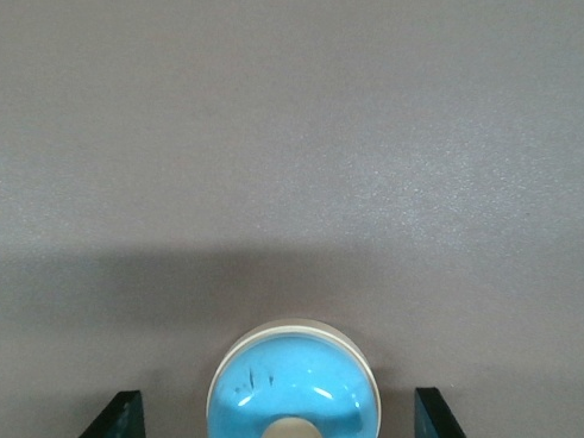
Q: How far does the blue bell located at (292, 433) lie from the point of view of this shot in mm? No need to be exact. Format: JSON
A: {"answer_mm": 140}
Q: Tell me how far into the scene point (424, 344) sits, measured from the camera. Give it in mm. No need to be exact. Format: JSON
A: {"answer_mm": 174}
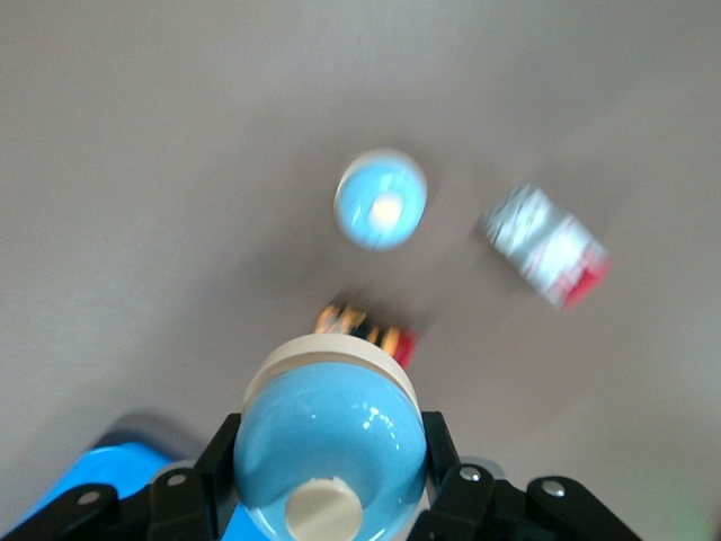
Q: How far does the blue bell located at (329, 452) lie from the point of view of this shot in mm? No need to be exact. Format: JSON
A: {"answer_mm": 111}
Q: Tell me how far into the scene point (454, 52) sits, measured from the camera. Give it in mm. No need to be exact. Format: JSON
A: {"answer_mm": 284}
